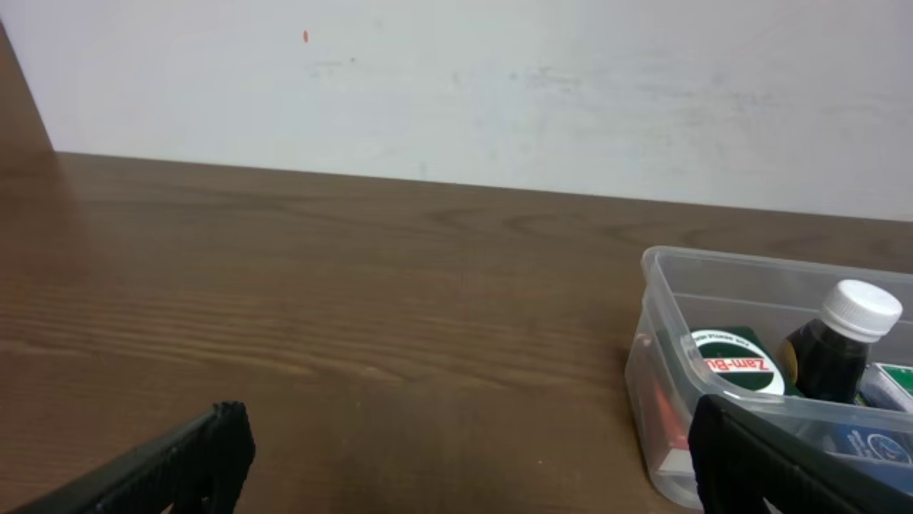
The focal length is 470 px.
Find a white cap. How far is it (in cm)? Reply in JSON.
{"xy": [860, 309], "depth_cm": 23.5}
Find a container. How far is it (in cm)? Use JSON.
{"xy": [711, 290], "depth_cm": 31.2}
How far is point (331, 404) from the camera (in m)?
0.300
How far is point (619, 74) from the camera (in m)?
0.520
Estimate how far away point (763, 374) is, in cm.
25.7
